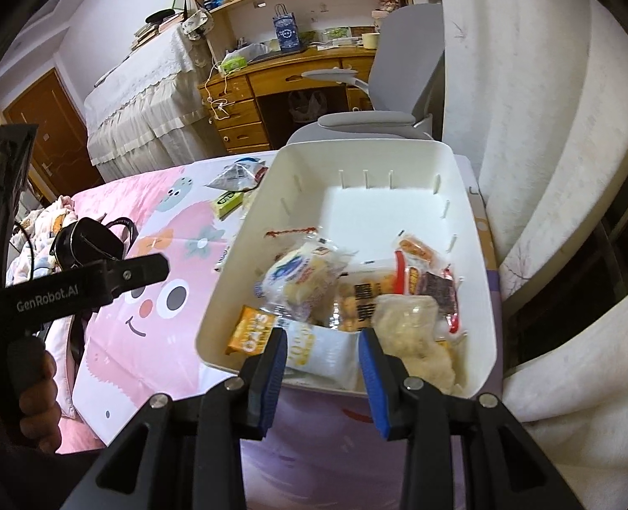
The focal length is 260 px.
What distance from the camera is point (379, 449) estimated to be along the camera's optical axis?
0.186 metres

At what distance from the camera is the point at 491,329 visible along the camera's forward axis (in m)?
0.151

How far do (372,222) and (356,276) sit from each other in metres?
0.122

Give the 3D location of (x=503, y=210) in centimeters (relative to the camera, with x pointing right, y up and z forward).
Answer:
(24.1, 6.1, 25.9)

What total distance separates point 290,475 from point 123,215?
3.417 ft

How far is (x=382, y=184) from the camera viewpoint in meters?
0.377

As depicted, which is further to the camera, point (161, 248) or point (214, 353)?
point (161, 248)

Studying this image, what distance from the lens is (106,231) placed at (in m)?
0.634

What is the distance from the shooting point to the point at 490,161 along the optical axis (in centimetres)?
30.2

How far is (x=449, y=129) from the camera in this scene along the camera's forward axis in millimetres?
480

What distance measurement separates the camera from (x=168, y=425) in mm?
53

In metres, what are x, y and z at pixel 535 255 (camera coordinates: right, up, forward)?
(0.208, 0.003, 0.175)

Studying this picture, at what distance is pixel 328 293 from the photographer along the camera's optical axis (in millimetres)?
248

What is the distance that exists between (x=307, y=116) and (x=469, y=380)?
66.86 inches

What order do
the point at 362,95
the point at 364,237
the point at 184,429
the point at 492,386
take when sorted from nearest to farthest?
the point at 184,429 → the point at 492,386 → the point at 364,237 → the point at 362,95

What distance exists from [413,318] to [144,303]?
40.6cm

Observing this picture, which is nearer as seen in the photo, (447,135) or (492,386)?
(492,386)

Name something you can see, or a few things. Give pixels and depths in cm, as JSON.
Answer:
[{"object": "pale puff bag", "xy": [410, 323], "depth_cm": 16.9}, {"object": "bin", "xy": [364, 164], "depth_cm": 35.9}]
